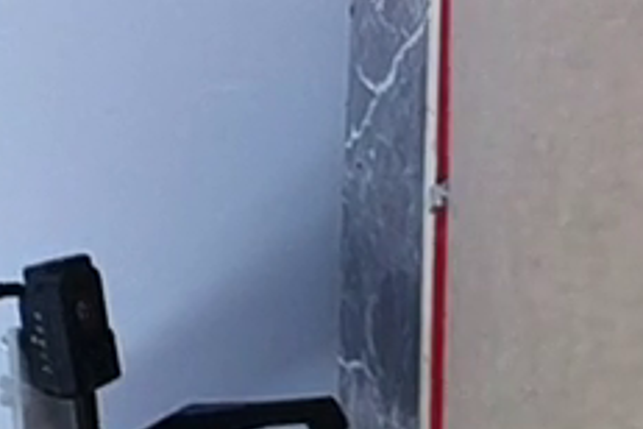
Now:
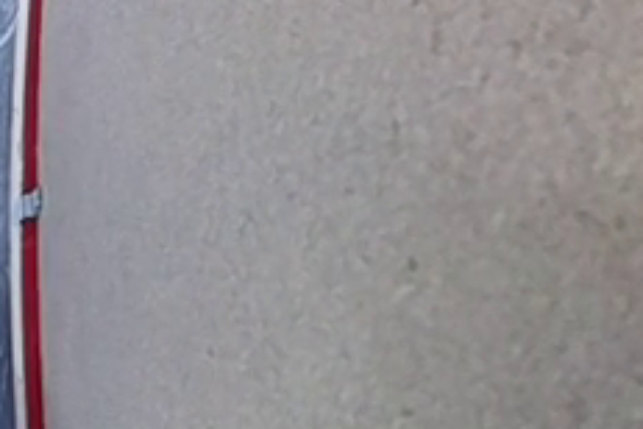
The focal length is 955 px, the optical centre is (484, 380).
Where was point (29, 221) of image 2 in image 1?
[438, 210]
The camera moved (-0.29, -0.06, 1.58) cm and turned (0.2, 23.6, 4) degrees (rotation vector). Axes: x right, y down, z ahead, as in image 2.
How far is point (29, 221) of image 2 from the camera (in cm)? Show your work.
Same point in image 1: (438, 210)
Lens distortion: too large to triangulate
Depth: about 27.9 cm
